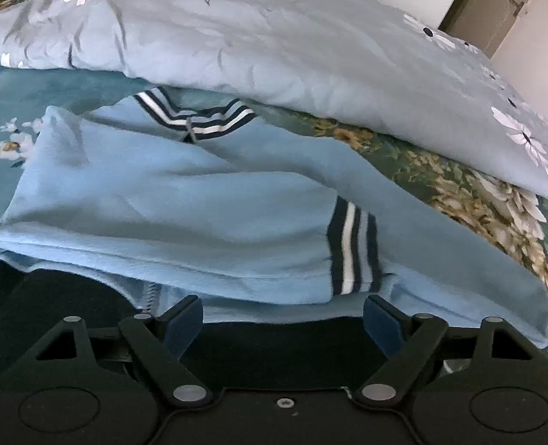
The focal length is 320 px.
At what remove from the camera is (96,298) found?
20.4 cm

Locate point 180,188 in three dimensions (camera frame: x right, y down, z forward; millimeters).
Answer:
(-79, -29, 265)

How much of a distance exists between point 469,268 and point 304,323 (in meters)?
0.228

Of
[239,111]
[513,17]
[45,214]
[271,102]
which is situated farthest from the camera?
[513,17]

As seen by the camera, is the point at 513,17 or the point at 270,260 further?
the point at 513,17

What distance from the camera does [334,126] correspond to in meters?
0.438

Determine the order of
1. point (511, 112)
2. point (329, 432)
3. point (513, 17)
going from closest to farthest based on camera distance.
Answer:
1. point (329, 432)
2. point (511, 112)
3. point (513, 17)

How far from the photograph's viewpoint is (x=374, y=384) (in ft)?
0.201

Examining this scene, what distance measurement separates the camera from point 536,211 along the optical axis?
1.596ft

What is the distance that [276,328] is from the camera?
0.755 ft

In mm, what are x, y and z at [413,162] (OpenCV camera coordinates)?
(206, -88, 442)

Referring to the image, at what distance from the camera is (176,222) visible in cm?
24.5

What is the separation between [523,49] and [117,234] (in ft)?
9.375

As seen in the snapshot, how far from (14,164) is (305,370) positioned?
14.34 inches

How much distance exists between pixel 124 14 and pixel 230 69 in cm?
19.6

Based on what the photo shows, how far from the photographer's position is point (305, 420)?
0.172ft

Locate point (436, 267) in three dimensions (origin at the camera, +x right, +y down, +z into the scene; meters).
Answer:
(0.177, 0.049, 0.320)

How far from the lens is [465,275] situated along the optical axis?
0.323 meters

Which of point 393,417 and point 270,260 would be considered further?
point 270,260

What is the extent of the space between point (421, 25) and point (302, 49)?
0.936 metres

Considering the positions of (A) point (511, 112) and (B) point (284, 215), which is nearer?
(B) point (284, 215)

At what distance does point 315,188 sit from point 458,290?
0.177 meters

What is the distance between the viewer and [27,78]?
35.4 cm
